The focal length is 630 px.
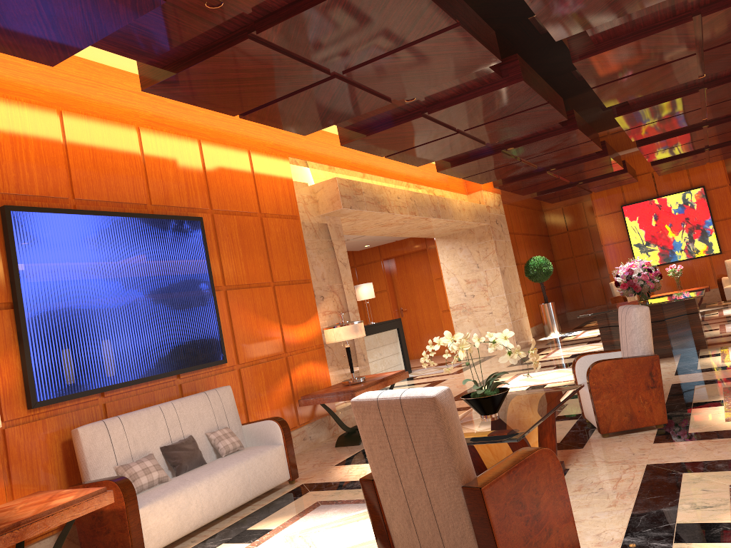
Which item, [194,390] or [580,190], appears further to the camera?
[580,190]

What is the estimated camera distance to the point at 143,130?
5909 millimetres

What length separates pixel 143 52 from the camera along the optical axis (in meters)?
4.36

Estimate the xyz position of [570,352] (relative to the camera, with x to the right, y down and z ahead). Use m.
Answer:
(3.59, 1.83, 11.09)

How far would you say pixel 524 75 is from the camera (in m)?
6.35

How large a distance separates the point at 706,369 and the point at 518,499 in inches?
215

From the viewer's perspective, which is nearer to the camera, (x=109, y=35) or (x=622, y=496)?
(x=622, y=496)

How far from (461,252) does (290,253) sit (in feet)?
23.1

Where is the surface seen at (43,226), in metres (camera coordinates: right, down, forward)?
(-2.42, -0.17, 4.74)

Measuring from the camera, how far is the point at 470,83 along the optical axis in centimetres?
631

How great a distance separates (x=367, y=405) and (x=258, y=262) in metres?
4.34

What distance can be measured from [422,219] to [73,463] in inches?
282

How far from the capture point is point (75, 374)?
4.70m

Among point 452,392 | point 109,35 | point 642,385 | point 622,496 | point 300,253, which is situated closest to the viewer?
point 622,496

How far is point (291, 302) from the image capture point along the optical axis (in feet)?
24.0

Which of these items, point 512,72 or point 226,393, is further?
point 512,72

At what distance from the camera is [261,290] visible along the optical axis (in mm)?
6893

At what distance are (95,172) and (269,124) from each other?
1633mm

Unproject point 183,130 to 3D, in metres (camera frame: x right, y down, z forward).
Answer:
(-1.85, -1.20, 6.42)

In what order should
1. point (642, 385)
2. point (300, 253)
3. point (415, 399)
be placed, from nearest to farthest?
point (415, 399)
point (642, 385)
point (300, 253)

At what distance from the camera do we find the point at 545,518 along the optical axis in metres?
2.66

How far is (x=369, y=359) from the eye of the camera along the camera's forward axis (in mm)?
11796

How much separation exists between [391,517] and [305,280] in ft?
16.3
